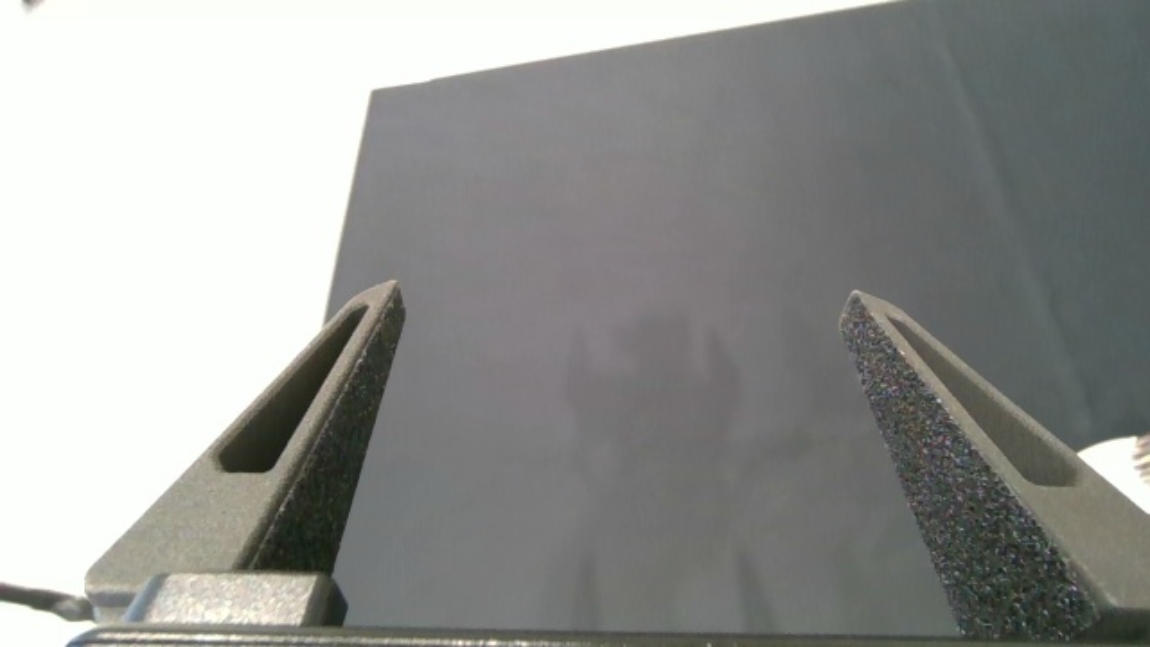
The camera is 423mm above the table.
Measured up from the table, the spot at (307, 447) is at 351mm.
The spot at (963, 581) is 322mm above the table.
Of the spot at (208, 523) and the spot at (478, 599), the spot at (478, 599) is lower.
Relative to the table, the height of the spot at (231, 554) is 360mm.
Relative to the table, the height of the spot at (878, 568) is 0mm.
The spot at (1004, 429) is 326mm above the table.
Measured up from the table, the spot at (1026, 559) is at 336mm.
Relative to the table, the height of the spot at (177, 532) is 360mm.
